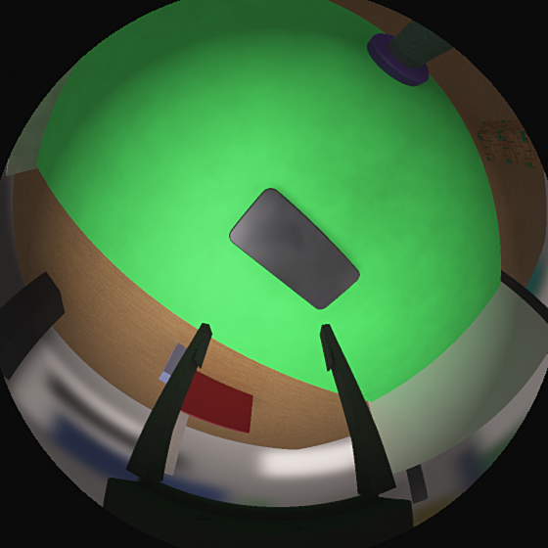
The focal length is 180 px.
Query: In gripper coordinates, how is the phone offset from the fingertips (cm)?
Result: right: 2.7 / up: 2.6 / forward: 9.0
Query: fingers to the spot at pixel 304,129 how far
Report lengths in cm. Just the number.
Result: 19.2
Query: Figure out whether the spot at pixel 232,128 lies left or right of the hand.
Result: left
